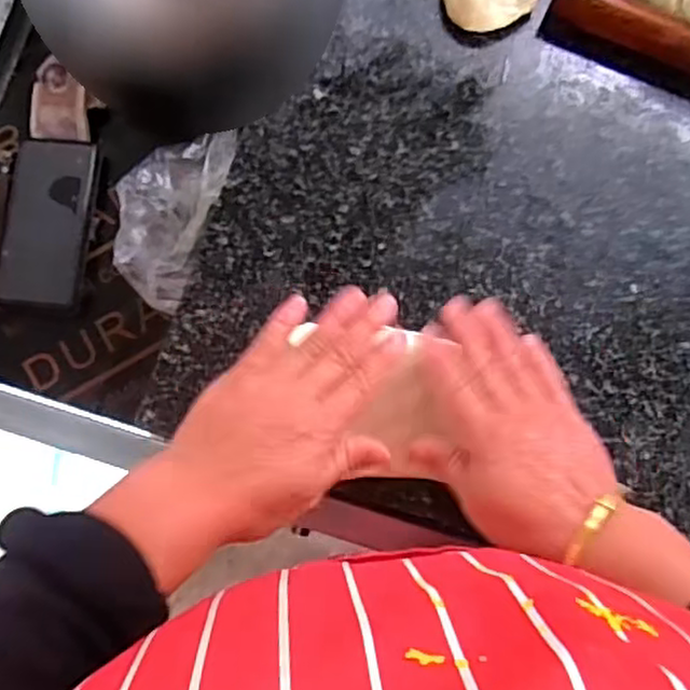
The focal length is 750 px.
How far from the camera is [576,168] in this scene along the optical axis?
529 mm

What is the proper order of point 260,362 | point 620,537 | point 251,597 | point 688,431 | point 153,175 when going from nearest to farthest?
point 251,597 → point 620,537 → point 260,362 → point 688,431 → point 153,175

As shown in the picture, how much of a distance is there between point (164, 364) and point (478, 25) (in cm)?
32.1

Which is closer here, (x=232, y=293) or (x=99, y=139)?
(x=232, y=293)

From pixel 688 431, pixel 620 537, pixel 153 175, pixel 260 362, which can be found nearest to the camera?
pixel 620 537

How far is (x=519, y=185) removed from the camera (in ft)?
1.73

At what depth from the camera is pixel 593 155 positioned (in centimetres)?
53.2

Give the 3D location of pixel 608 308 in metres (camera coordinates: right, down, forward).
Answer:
(0.183, -0.025, 0.517)

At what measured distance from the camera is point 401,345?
0.46 metres

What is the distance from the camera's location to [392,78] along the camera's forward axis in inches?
21.17

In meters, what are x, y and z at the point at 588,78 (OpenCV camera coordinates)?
(0.176, -0.193, 0.544)

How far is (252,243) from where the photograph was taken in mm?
516

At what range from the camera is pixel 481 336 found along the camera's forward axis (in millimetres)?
457

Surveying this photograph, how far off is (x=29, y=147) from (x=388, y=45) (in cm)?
37.9

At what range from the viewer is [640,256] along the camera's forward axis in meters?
0.52

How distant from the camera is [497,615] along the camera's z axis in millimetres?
224

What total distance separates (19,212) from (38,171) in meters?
0.04

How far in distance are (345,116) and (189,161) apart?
22.8 cm

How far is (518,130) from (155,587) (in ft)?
1.27

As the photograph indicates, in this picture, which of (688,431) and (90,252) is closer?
(688,431)

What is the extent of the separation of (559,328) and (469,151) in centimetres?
14.0

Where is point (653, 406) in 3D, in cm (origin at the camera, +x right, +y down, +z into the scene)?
(21.2, 4.2, 50.8)

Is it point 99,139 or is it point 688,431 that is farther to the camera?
point 99,139
